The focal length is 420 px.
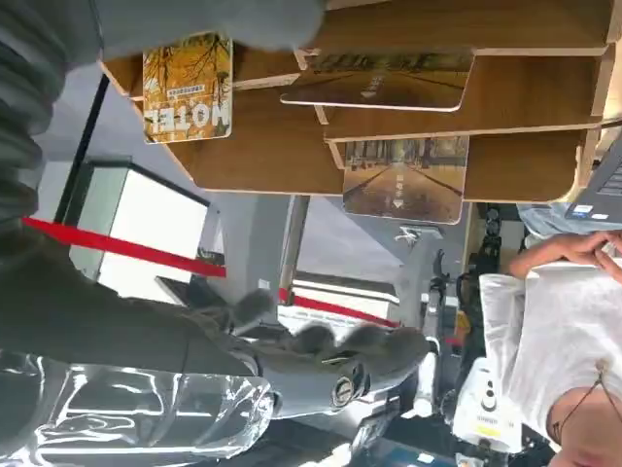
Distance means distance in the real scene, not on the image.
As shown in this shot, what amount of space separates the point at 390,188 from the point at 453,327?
207.7 cm

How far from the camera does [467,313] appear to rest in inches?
81.39

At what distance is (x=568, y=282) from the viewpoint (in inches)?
36.91

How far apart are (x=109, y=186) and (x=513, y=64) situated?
107.74 inches

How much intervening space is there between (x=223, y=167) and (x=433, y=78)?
0.14 m

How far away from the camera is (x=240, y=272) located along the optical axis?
1.34 metres

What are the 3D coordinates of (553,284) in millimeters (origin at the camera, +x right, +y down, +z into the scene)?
(561, 118, 951)

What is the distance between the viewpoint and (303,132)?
0.722 ft

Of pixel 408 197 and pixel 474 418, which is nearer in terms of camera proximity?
pixel 408 197

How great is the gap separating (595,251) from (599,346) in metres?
0.24

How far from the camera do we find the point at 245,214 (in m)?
1.40

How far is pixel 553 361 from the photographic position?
2.958 ft

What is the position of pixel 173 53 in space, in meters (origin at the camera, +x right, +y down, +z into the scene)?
(-0.062, -0.082, 0.192)

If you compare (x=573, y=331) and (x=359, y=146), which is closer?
(x=359, y=146)

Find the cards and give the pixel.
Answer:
(406, 175)

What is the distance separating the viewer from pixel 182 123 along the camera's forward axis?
0.629ft

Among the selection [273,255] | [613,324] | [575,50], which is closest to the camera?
[575,50]

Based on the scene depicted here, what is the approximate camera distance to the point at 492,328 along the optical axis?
1.01 meters
